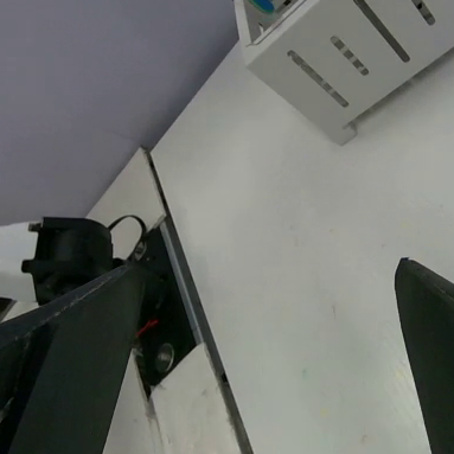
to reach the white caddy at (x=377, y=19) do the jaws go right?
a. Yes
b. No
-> a.
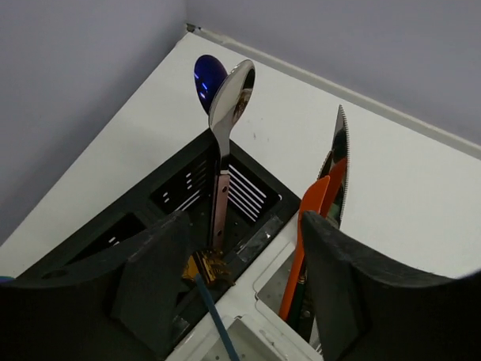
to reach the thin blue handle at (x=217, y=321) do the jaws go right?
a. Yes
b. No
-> b.
